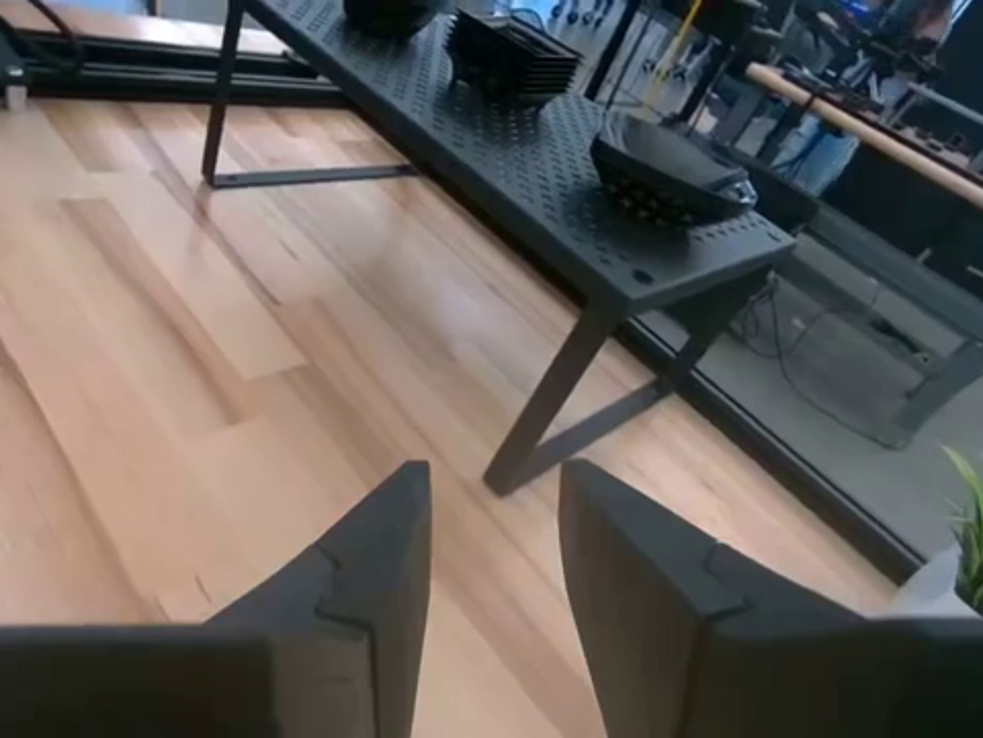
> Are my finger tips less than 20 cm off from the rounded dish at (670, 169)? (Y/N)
N
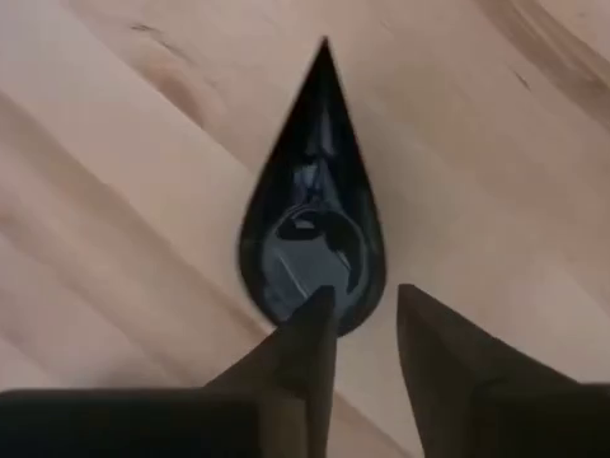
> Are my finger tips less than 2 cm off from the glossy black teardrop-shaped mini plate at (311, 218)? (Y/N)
N
